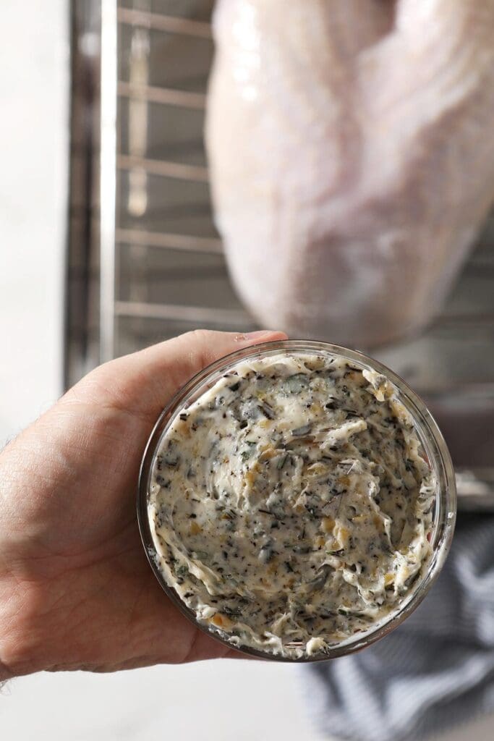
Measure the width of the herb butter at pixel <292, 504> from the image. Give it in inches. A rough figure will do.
roughly 4 in
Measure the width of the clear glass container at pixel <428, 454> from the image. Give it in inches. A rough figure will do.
roughly 4 in
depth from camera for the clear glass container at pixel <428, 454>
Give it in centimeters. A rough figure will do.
roughly 38 cm
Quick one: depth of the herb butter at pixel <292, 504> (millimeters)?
roughly 376 mm
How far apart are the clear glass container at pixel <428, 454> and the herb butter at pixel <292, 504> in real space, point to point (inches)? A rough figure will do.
roughly 2 in
